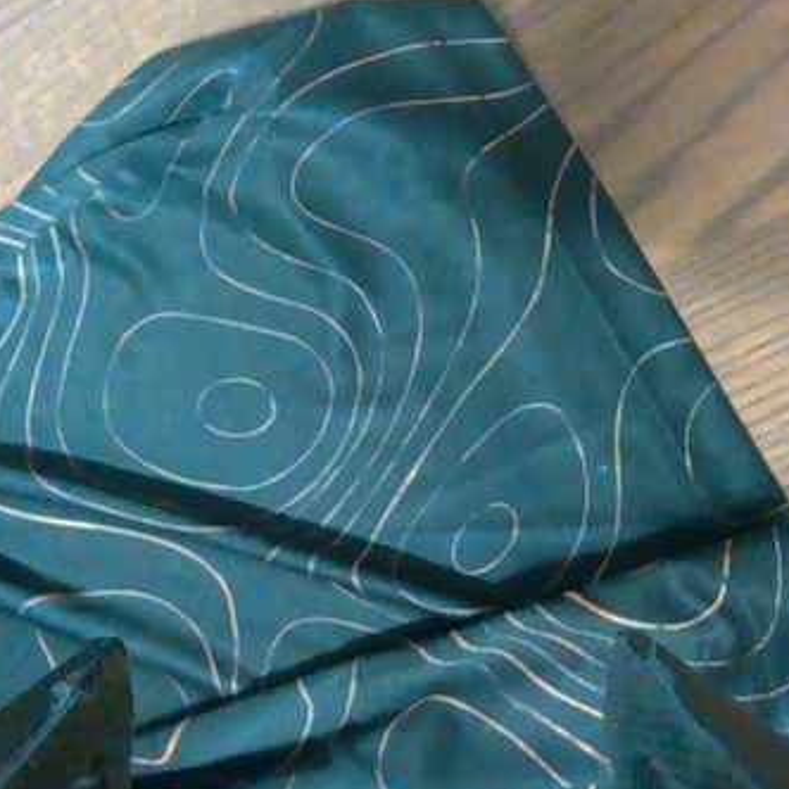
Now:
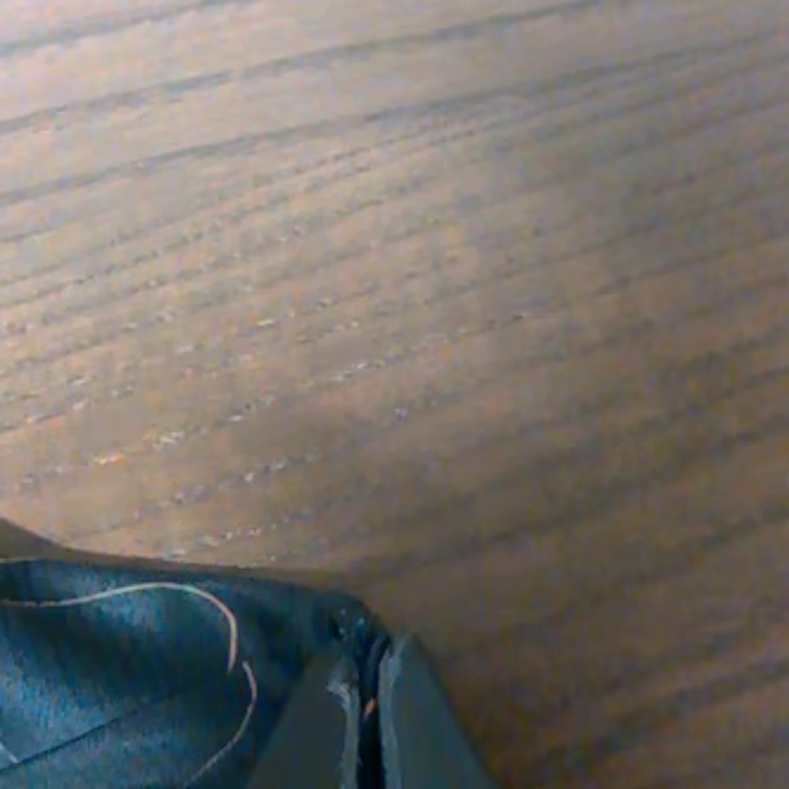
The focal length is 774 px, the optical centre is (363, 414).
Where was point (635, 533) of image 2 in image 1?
out of view
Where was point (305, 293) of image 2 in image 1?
out of view
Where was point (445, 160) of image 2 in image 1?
out of view
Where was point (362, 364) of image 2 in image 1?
out of view
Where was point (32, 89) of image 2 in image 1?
out of view
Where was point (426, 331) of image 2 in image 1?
out of view
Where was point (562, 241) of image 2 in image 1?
out of view
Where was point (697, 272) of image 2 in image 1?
out of view
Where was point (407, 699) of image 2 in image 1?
on the gripper
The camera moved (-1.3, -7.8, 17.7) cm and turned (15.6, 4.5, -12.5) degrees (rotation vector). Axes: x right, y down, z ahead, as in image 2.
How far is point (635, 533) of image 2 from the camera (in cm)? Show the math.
Same point in image 1: out of view, so can't triangulate
Estimated depth ≈ 10.3 cm
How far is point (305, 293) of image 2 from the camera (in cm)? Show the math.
Same point in image 1: out of view, so can't triangulate
Estimated depth ≈ 12.5 cm
